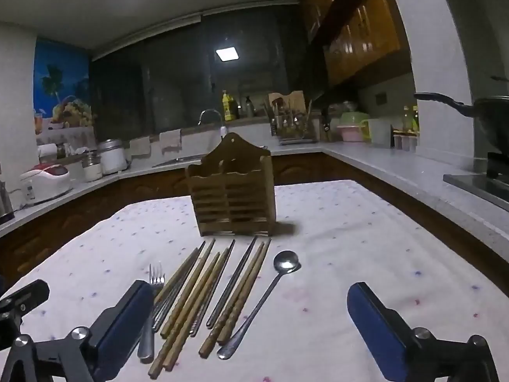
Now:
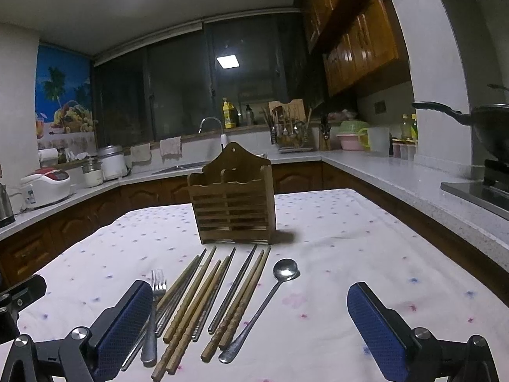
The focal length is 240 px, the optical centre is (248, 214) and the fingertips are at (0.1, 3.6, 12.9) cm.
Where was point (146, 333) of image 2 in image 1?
[143, 328]
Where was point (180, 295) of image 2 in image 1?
[178, 289]
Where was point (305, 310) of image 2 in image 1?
[306, 304]
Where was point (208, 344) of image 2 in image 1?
[206, 339]
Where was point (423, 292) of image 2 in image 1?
[427, 286]
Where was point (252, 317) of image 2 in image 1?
[251, 311]
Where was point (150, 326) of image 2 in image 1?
[148, 321]
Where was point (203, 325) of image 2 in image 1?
[201, 319]
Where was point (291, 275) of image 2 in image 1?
[292, 268]
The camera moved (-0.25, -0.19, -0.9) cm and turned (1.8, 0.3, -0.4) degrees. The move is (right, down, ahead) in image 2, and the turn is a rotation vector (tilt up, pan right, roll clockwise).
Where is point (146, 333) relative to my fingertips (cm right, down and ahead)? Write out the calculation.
In image 1: (143, 328)
Lens distortion: too large to triangulate
Depth by eye ≈ 22.9 cm
Right of the camera ≈ -11.6 cm
Down from the camera ≈ 13.4 cm
From the fingertips = (right, down, depth) - fingertips = (-11.6, 13.4, 22.9) - (0.1, 3.6, 12.9) = (-11.7, 9.8, 10.0) cm
Between the fingers? no
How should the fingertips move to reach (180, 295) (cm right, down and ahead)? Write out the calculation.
In image 1: (178, 289)
Lens distortion: small
Without the rotation = (178, 289) rotated by (-1.8, -0.3, 0.4) degrees = (175, 297)
Disparity in x = 175 - 180 = -5 px, too small to triangulate
Depth by eye ≈ 30.0 cm
Right of the camera ≈ -9.2 cm
Down from the camera ≈ 10.9 cm
From the fingertips = (right, down, depth) - fingertips = (-9.2, 10.9, 30.0) - (0.1, 3.6, 12.9) = (-9.3, 7.3, 17.1) cm
Between the fingers? no
